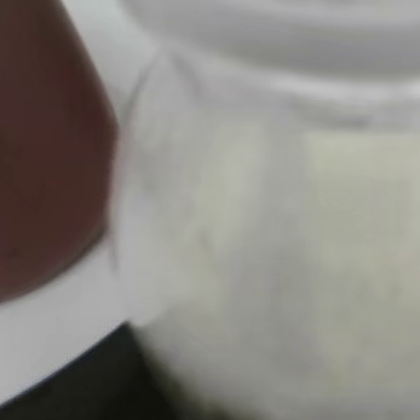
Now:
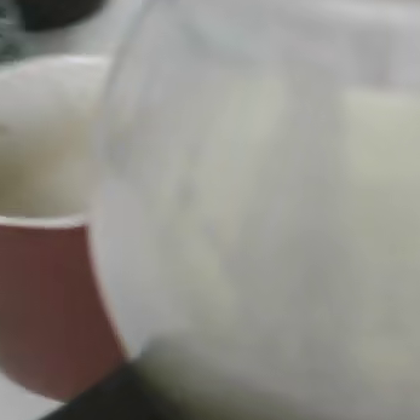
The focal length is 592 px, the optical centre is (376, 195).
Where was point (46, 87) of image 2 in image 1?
out of view
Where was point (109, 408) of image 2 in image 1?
on the gripper
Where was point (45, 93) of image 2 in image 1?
out of view
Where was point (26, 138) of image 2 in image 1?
out of view
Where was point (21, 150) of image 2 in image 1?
out of view
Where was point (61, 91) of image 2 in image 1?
out of view
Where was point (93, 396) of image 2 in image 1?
on the gripper
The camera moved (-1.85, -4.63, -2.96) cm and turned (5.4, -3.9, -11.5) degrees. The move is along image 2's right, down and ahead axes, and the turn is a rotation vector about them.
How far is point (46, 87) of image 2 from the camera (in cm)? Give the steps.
Match in image 1: out of view, so can't triangulate
Estimated depth ≈ 18.8 cm
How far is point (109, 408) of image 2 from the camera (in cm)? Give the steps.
Match in image 1: it moves with the camera, so can't triangulate
Estimated depth ≈ 7.4 cm
